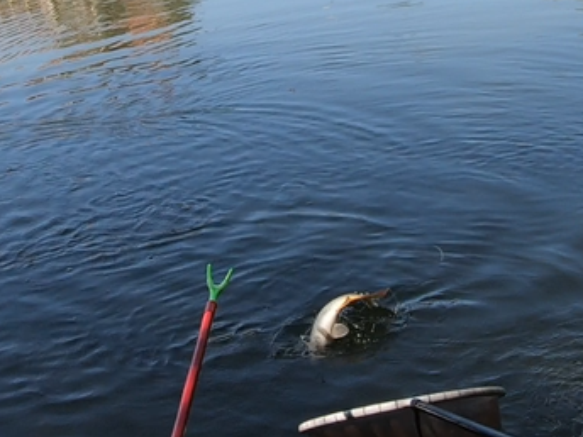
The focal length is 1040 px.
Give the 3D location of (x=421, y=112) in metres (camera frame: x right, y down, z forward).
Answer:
(1.53, -1.25, 12.25)

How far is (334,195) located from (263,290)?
2.03 meters

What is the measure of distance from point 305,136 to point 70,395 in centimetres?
535

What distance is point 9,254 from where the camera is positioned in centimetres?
942

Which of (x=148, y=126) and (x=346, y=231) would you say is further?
(x=148, y=126)

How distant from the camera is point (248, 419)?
22.0 feet

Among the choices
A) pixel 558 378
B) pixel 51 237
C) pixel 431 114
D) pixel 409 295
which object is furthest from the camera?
pixel 431 114

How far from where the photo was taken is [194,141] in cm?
1190

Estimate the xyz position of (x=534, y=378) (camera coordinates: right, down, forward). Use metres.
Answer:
(1.58, 1.04, 6.68)

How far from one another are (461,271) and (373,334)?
121 cm

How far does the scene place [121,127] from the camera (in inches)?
498

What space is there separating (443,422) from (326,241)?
4223 millimetres

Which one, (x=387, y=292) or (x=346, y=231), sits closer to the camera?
(x=387, y=292)

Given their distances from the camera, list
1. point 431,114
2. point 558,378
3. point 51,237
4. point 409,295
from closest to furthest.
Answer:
point 558,378 < point 409,295 < point 51,237 < point 431,114

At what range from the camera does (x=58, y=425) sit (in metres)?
6.92

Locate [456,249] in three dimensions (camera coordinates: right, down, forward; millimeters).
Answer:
(1382, 263, 8659)

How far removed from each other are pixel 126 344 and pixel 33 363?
66 cm

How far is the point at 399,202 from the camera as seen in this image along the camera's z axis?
9.78 meters

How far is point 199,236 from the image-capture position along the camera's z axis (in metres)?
9.40

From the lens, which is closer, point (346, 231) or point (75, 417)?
point (75, 417)

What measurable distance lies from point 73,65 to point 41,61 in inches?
30.6

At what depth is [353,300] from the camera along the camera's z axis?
7376mm

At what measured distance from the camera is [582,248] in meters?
8.52
